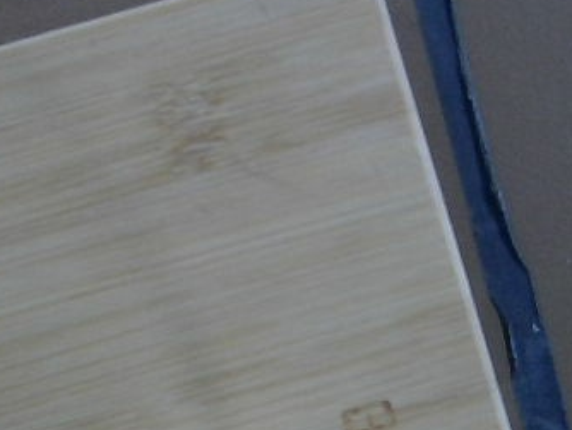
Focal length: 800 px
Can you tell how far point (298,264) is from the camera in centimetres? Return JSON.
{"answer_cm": 15.3}
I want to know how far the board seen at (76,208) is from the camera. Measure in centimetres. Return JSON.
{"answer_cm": 14.9}
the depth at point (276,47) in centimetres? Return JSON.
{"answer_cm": 15.9}
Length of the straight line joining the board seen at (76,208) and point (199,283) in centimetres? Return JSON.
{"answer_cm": 2.8}
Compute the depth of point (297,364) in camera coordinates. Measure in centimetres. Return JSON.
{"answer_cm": 15.0}
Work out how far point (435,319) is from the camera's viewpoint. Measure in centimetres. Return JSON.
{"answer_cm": 15.6}
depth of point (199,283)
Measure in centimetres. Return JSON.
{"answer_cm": 15.0}
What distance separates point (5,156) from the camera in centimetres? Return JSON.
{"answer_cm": 15.0}
